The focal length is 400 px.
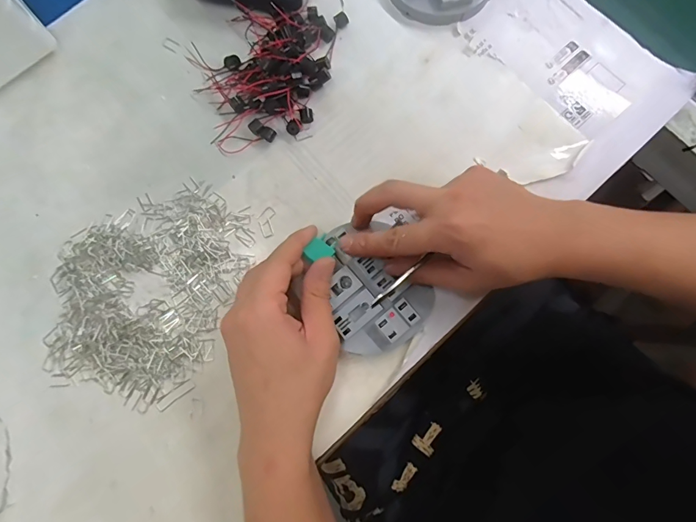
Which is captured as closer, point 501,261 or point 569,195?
point 501,261

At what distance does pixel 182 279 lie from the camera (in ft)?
1.12

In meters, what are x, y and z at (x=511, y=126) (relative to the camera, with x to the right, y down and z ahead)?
(0.147, -0.120, 0.345)

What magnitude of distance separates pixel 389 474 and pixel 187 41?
0.47 meters

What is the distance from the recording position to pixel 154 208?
35.1 centimetres

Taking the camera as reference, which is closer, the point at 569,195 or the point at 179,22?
the point at 569,195

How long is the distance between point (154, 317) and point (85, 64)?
23.8cm

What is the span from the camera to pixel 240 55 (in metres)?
0.35

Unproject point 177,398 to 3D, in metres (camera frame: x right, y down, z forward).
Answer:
(-0.131, 0.106, 0.331)

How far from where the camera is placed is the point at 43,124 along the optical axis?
0.36 m

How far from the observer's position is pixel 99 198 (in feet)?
1.16

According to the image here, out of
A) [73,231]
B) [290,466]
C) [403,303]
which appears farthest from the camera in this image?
[73,231]

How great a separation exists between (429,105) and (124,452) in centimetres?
37.1

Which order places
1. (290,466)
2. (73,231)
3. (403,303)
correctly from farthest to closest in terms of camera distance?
(73,231) → (403,303) → (290,466)

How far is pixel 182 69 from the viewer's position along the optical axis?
0.36 m

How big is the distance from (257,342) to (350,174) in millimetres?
164

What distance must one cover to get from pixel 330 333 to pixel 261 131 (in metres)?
0.18

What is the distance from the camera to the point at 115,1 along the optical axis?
1.215ft

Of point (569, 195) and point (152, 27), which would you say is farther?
point (152, 27)

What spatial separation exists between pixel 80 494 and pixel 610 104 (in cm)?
53.0

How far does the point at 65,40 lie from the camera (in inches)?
14.54

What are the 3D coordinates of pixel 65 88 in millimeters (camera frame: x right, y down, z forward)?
(-250, -154, 365)

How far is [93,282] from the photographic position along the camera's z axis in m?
0.34
